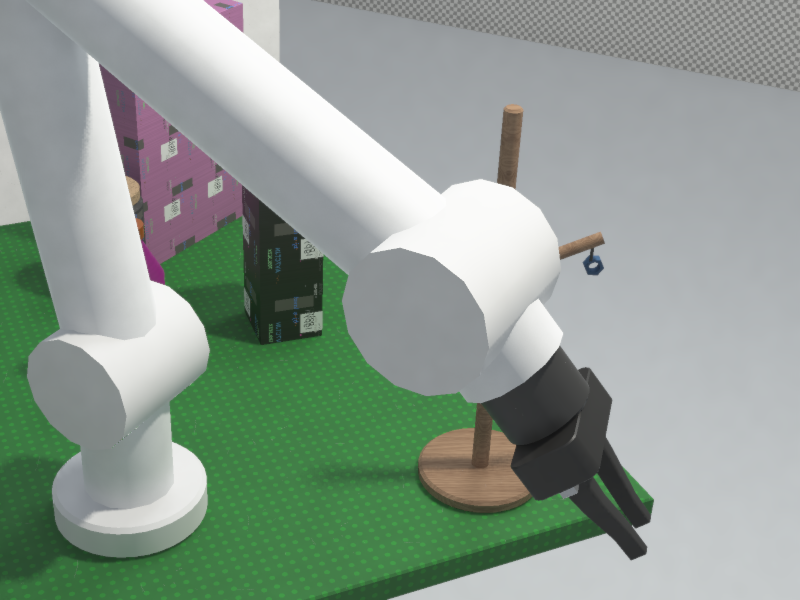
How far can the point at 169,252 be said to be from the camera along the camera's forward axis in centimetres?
162.7

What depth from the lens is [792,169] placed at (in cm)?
408.0

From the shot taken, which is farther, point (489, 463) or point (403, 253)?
point (489, 463)

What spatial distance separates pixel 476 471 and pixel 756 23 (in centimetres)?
367.4

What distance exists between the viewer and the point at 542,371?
87.6cm

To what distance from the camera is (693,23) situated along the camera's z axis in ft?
15.308

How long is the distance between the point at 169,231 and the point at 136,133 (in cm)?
15.2

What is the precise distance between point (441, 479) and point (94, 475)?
0.326 metres

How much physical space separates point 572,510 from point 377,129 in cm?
304.6

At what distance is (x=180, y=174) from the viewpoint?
159.6 cm

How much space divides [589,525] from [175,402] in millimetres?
445

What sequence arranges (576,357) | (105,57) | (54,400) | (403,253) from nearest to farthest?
1. (403,253)
2. (105,57)
3. (54,400)
4. (576,357)

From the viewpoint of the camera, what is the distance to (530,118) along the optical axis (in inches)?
170.42

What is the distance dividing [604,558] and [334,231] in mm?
1805

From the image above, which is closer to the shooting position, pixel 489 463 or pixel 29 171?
pixel 29 171

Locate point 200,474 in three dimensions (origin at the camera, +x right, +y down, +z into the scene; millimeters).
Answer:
(-185, 162, 1225)

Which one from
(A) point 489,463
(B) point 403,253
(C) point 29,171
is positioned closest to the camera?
(B) point 403,253

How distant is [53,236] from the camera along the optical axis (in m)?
1.053

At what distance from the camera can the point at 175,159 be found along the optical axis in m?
1.579

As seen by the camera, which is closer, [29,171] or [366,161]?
[366,161]

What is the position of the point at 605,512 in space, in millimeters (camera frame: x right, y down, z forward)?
(141, 146, 904)

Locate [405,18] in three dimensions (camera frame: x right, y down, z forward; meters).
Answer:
(0.021, -1.089, 5.102)

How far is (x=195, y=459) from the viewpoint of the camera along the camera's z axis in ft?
4.079
